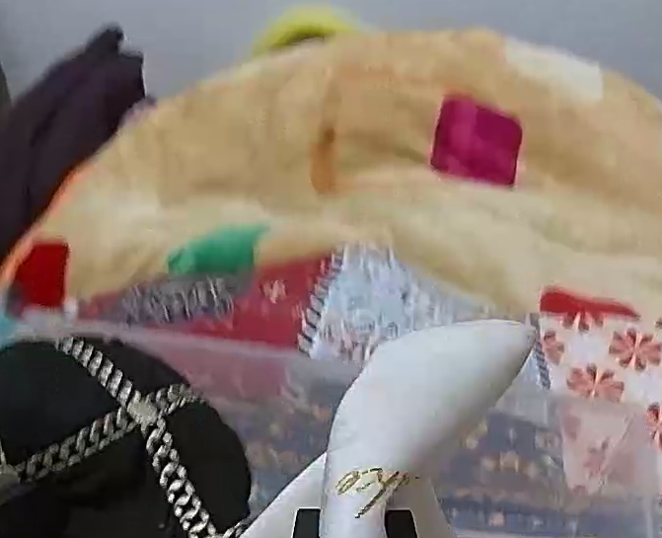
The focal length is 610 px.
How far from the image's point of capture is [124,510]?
0.146 meters

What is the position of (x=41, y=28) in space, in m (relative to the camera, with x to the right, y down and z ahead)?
(-0.773, -0.688, 1.445)

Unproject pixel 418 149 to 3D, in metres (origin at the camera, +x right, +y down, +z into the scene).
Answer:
(0.083, -0.117, 0.579)

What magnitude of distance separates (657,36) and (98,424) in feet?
4.670

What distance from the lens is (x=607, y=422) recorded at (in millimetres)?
194

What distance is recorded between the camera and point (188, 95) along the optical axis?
717mm

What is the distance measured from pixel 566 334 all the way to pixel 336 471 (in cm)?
35.3

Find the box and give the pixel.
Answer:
[610,518]

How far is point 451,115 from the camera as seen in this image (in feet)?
1.893

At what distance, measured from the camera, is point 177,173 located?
64.8 centimetres

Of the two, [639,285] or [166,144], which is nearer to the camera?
[639,285]

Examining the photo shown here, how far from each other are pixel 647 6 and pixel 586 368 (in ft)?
3.730

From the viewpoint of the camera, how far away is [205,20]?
4.555 feet

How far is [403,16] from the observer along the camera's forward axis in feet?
4.277

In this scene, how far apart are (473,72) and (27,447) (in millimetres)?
567

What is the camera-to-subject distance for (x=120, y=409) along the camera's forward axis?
15.7 cm

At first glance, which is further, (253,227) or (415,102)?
(415,102)

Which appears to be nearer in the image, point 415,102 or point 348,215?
point 348,215
